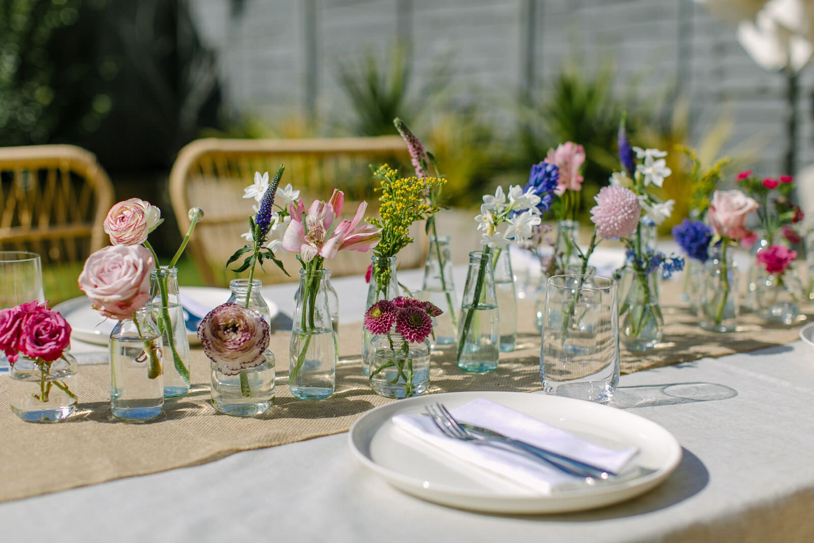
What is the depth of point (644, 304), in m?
1.324
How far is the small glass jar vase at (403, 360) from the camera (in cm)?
106.5
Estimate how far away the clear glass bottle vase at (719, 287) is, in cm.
143.1
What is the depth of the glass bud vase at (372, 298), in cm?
112.2
